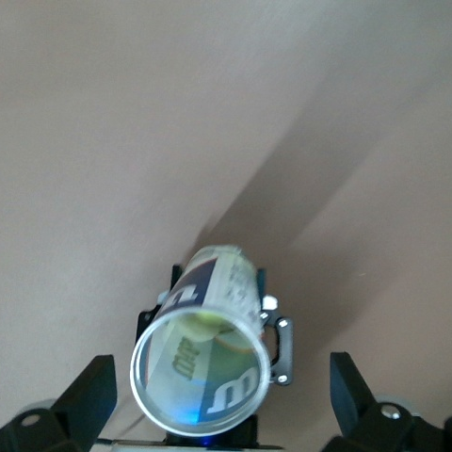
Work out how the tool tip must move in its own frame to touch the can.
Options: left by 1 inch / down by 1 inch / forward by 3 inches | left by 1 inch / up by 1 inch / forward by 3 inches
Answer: left by 1 inch / down by 1 inch / forward by 3 inches
